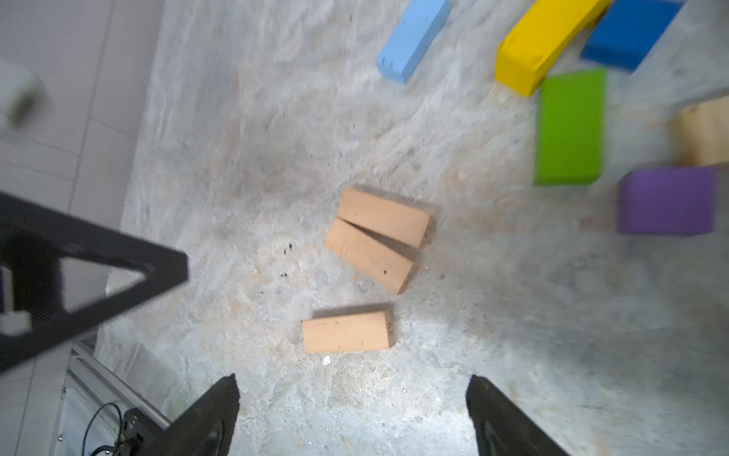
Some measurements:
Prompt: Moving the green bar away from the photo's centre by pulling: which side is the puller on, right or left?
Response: right

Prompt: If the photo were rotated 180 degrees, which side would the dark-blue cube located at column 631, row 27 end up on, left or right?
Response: left

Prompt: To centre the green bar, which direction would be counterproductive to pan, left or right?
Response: left

